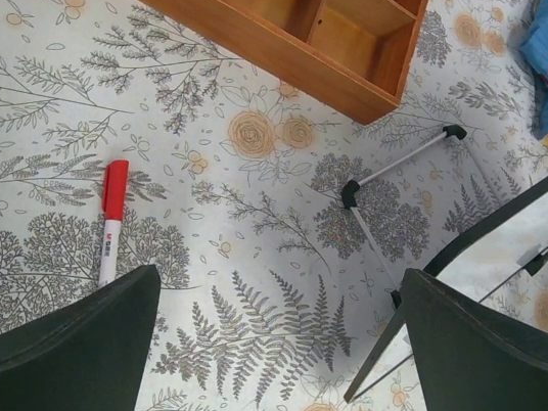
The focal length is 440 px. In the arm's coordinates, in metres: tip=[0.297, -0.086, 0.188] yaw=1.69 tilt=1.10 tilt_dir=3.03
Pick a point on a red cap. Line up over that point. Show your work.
Red cap: pixel (119, 167)
Going straight down, the gripper lands at: (181, 287)
Error right in the image ≈ -0.048 m
Error up in the image ≈ 0.079 m
Image right, in the arm's axes = (cos(yaw), sin(yaw)) = (cos(1.69), sin(1.69)) = (-0.119, 0.993)
Image up, in the arm's axes = (-sin(yaw), cos(yaw)) = (-0.993, -0.119)
Move = error right × image right + error up × image up = -0.048 × (-0.119, 0.993) + 0.079 × (-0.993, -0.119) = (-0.073, -0.057) m
Target = tip + move = (0.297, -0.086) + (-0.073, -0.057) = (0.224, -0.143) m
Length of the move = √((-0.073)² + (-0.057)²) = 0.093 m
Lined up before the move (within 0.02 m)? 0.093 ≥ 0.02, so no
